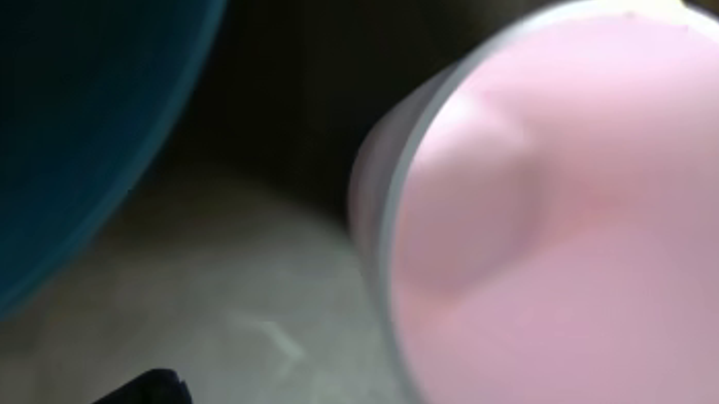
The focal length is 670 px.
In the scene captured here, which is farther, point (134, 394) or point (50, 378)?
point (50, 378)

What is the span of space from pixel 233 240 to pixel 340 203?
2.7 cm

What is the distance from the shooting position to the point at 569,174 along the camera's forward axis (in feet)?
0.510

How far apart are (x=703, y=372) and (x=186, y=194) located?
0.117m

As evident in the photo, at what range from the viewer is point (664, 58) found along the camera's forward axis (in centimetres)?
10.9

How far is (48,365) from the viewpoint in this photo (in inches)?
6.41

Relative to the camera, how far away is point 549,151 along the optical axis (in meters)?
0.158

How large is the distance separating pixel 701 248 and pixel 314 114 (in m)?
0.094

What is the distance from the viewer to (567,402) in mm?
118

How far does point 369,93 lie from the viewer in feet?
0.555

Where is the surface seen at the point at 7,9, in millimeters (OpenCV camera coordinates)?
(-68, -38, 139)

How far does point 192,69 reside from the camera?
11.3cm

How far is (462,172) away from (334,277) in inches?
1.65

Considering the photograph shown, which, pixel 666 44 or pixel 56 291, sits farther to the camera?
pixel 56 291

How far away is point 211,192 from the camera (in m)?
0.165

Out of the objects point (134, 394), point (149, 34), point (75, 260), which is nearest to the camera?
point (134, 394)

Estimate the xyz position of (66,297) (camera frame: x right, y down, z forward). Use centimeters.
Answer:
(-6.4, 2.1, 16.2)

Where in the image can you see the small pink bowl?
(602, 236)
